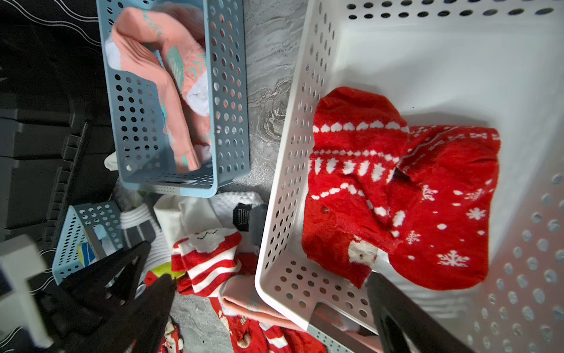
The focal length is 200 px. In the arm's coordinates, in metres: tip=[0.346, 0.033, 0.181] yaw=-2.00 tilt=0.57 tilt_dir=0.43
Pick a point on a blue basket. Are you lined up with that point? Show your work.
Blue basket: pixel (145, 156)
Spot straight below the gripper: (330, 209)
Gap right in the picture ~ -0.319 m
Gap up in the picture ~ 0.050 m
Picture right, in the arm's axes = (cos(yaw), sin(yaw)) = (cos(-2.00), sin(-2.00)) = (-0.416, -0.909)
Picture up, in the arm's axes = (-sin(yaw), cos(yaw)) = (0.909, -0.416)
Move = gap right * picture right + gap up * picture up = -0.319 * (-0.416, -0.909) + 0.050 * (0.909, -0.416) = (0.178, 0.269) m
Target = tip + move = (0.346, 0.033) + (0.178, 0.269) = (0.524, 0.302) m
Length of the move = sqrt(0.178**2 + 0.269**2) = 0.323 m
Lined up (within 0.02 m)? 0.323 >= 0.02, so no
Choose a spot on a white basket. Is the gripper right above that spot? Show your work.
White basket: pixel (474, 69)
Spot straight below the gripper: (330, 209)
Gap right in the picture ~ 0.117 m
Gap up in the picture ~ 0.129 m
Picture right, in the arm's axes = (cos(yaw), sin(yaw)) = (cos(-2.00), sin(-2.00)) = (-0.416, -0.909)
Picture up, in the arm's axes = (-sin(yaw), cos(yaw)) = (0.909, -0.416)
Move = gap right * picture right + gap up * picture up = 0.117 * (-0.416, -0.909) + 0.129 * (0.909, -0.416) = (0.069, -0.160) m
Target = tip + move = (0.346, 0.033) + (0.069, -0.160) = (0.415, -0.127) m
Length of the move = sqrt(0.069**2 + (-0.160)**2) = 0.174 m
Lined up (within 0.02 m)? 0.174 >= 0.02, so no
